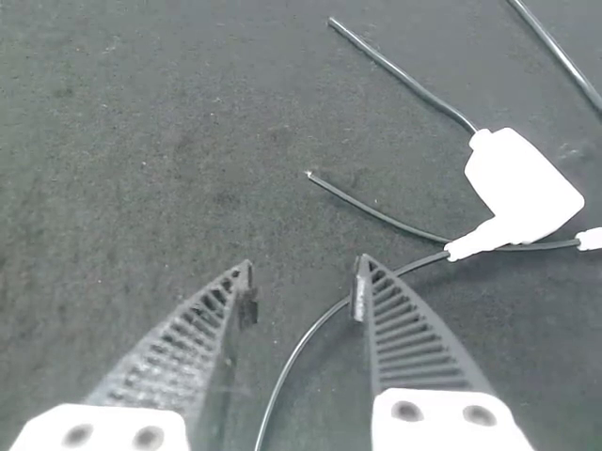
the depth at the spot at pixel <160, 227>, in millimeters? About 211 millimeters.
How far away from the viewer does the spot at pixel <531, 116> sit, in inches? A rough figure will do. About 9 inches.
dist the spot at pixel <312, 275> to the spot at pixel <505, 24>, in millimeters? About 204 millimeters.
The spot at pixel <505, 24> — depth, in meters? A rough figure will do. About 0.27 meters.
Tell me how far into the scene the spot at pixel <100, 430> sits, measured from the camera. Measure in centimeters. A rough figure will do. About 7 centimeters.
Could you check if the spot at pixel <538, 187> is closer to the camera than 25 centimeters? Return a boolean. True
